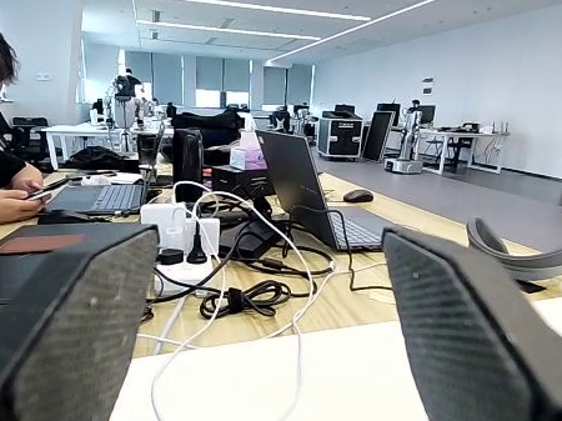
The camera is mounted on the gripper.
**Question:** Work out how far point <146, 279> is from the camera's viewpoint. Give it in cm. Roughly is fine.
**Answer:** 9 cm.

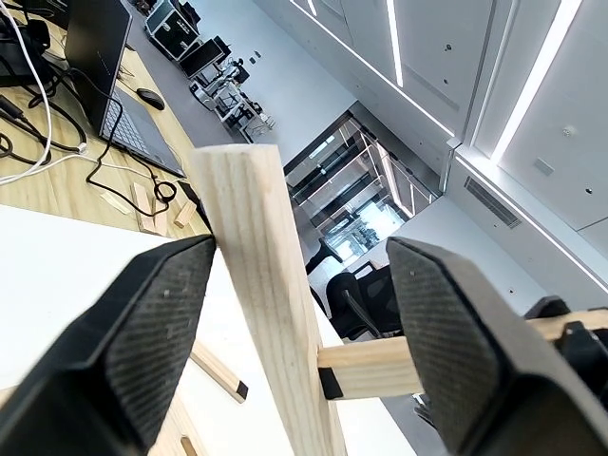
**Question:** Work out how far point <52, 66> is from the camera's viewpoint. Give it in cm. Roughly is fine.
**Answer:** 61 cm.

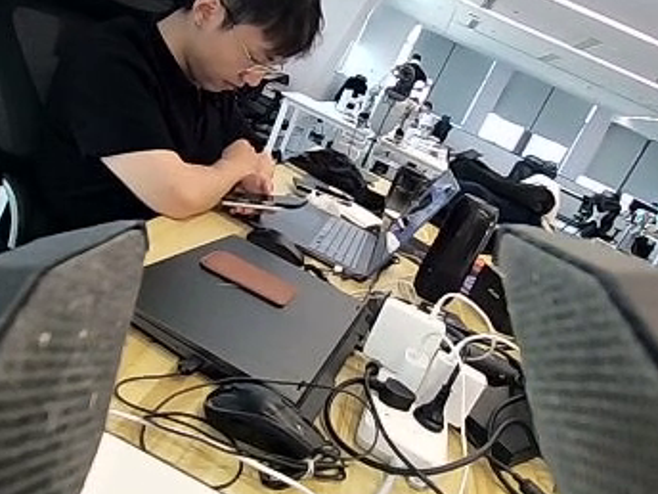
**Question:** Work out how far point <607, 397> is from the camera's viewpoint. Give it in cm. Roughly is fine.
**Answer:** 7 cm.

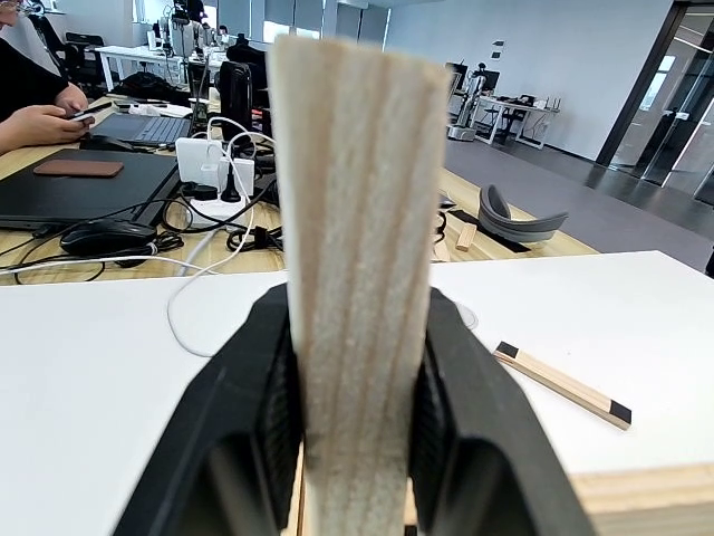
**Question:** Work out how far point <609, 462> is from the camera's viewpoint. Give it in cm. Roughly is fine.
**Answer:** 30 cm.

